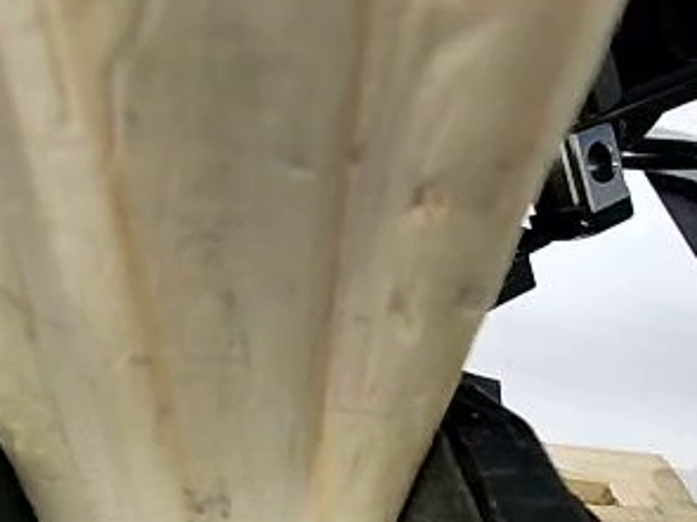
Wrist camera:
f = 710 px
please estimate depth for pixel [516, 466]
In cm, please.
Answer: 6.8
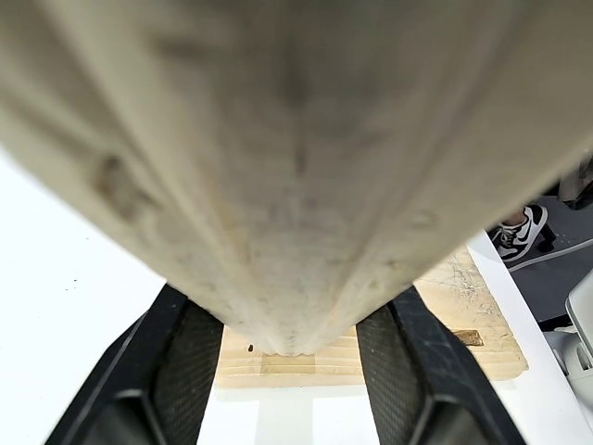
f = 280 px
please estimate depth for pixel [367, 306]
In cm, please.
Answer: 6.8
